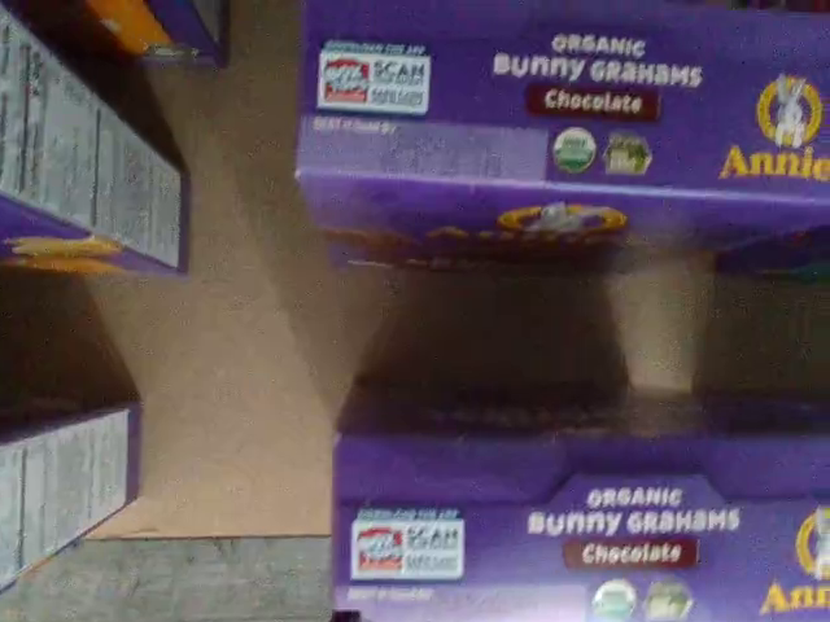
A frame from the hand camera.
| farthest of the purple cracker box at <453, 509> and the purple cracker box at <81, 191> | The purple cracker box at <81, 191>. |
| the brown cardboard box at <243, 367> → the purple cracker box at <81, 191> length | 0.154 m. |
